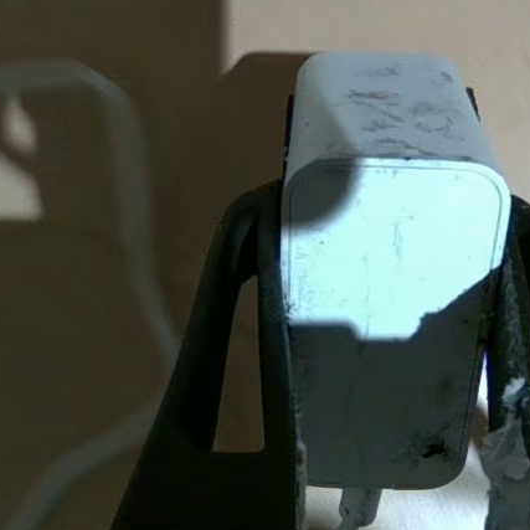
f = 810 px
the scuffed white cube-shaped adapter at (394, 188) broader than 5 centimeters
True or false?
false
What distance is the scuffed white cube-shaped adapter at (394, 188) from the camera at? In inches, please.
4.1
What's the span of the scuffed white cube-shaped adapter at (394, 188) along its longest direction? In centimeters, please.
6.9
